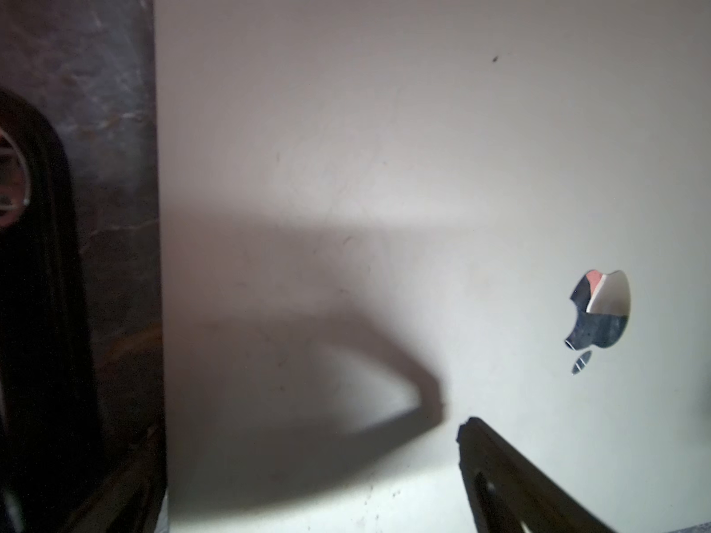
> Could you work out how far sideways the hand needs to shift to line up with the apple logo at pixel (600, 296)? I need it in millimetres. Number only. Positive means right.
109
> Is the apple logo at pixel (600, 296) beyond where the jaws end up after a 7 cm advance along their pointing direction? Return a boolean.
False
